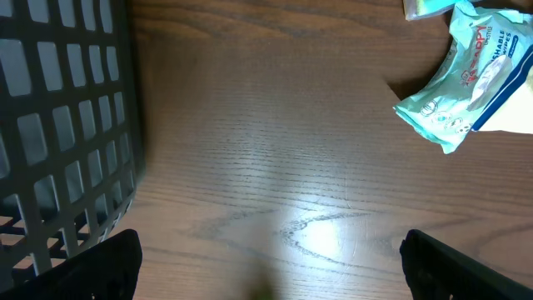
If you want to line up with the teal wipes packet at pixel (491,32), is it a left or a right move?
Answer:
Right
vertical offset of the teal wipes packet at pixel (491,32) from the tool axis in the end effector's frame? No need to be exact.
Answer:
Up: 0.06 meters
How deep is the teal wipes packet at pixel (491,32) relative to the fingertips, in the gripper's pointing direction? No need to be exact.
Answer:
About 0.14 meters
